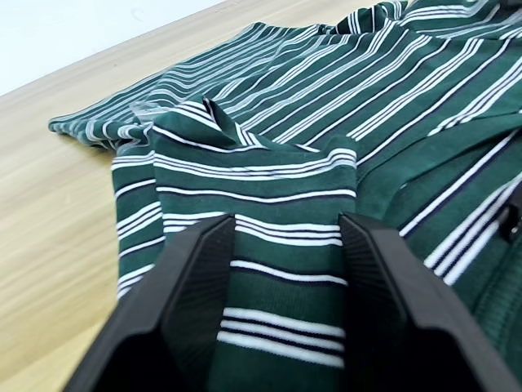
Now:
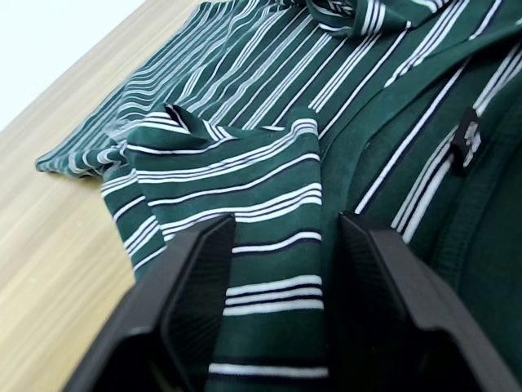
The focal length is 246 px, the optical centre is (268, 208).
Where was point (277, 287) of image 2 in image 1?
moved
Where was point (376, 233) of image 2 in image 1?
on the gripper
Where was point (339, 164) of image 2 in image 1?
moved
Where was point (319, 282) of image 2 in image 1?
moved
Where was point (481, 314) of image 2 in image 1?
on the gripper
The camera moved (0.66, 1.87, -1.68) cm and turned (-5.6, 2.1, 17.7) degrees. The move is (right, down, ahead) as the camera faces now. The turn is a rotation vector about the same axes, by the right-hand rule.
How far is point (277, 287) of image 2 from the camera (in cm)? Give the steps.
In image 1: it moved, so can't triangulate
Depth ~ 8.2 cm
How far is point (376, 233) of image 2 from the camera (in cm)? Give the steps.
In image 1: it moves with the camera, so can't triangulate
Depth ~ 6.6 cm
